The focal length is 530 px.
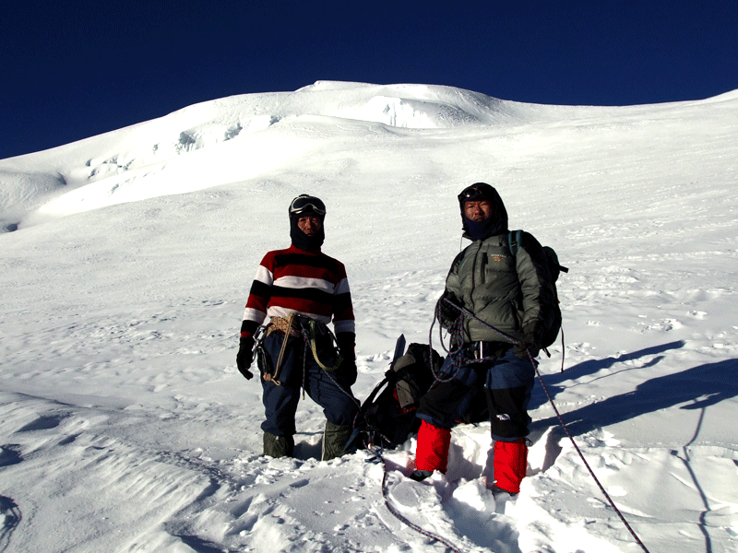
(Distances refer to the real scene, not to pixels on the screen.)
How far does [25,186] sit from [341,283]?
6979 centimetres

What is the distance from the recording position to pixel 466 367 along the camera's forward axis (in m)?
2.95

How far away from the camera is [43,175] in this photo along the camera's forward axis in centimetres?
6619

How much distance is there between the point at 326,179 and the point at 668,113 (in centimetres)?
1744

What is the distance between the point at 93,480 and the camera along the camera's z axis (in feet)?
9.04

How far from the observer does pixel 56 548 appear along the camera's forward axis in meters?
2.17

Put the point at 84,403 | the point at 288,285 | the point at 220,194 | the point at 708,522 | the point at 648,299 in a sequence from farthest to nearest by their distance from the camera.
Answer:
1. the point at 220,194
2. the point at 648,299
3. the point at 84,403
4. the point at 288,285
5. the point at 708,522

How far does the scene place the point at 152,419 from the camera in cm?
394

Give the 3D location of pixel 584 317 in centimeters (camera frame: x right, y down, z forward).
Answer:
(244, 47, 600)

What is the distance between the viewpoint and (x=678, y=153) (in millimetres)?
18141

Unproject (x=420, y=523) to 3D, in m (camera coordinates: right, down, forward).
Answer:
(0.22, 1.08, 2.31)

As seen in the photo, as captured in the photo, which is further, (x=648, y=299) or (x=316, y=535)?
(x=648, y=299)

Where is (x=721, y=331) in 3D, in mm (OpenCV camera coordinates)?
(3313, 515, 4961)

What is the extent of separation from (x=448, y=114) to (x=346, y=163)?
144 feet

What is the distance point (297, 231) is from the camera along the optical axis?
342 centimetres

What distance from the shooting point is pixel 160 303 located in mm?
9438

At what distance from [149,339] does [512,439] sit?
568 cm

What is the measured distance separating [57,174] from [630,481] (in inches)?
3144

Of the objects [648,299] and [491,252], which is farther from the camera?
[648,299]

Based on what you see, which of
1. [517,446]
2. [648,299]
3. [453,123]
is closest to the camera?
[517,446]

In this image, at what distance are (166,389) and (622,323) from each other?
185 inches

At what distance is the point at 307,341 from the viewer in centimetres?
329

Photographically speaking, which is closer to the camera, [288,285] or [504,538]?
[504,538]
